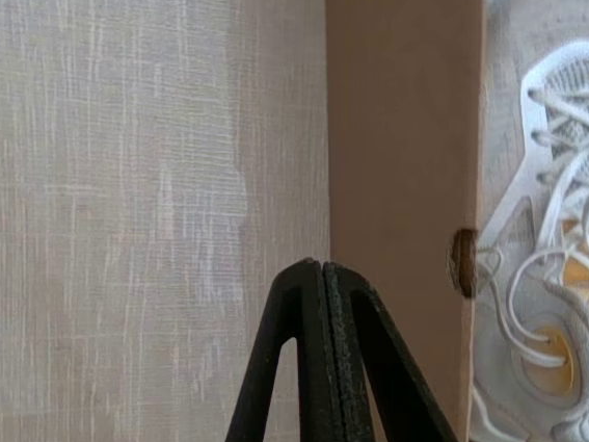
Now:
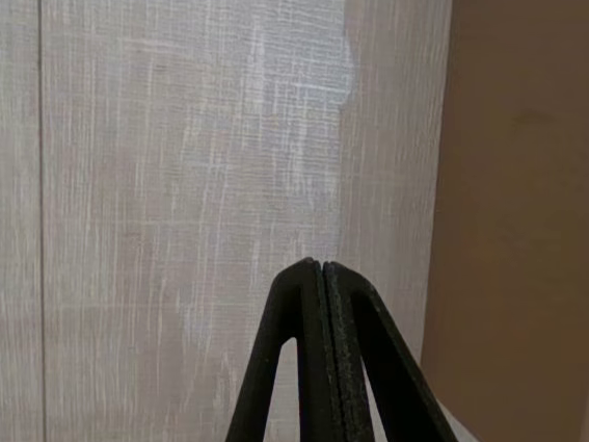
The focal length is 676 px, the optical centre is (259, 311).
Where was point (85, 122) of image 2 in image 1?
[17, 255]
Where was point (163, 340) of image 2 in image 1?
[96, 439]
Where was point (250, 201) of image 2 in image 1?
[167, 312]
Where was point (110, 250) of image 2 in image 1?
[44, 362]
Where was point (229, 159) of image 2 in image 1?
[146, 278]
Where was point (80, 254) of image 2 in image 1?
[17, 367]
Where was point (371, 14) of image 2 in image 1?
[260, 152]
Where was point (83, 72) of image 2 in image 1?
[14, 214]
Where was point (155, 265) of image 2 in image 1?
[85, 373]
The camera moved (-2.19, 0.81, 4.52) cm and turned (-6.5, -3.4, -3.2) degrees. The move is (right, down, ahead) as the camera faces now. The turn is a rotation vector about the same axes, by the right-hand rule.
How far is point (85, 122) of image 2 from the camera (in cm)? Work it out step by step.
Same point in image 1: (17, 255)
Lens distortion: small
With the camera's turn undone = (17, 255) rotated by (6.5, 3.4, 3.2) degrees = (63, 166)
Shift in y = 166 − 122 = 44 px
Pixels from centre = 166 − 311 = -145 px
Depth = (focal length × move down − pixels from centre × move ahead) / shift = (676 × 0.81 − (-145) × 4.52) / 44 = (547.56 − (-655.4)) / 44 = 1202.96 / 44 = 27.3 cm
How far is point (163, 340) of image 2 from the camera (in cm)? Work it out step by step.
Same point in image 1: (96, 439)
Lens distortion: small
With the camera's turn undone = (96, 439) rotated by (6.5, 3.4, 3.2) degrees = (135, 352)
Shift in x = 135 − 163 = -28 px
Pixels from centre = 135 − 259 = -124 px
Depth = (focal length × move right − pixels from centre × move ahead) / shift = (676 × (-2.19) − (-124) × 4.52) / (-28) = (-1480.44 − (-560.48)) / (-28) = -919.96 / (-28) = 32.9 cm
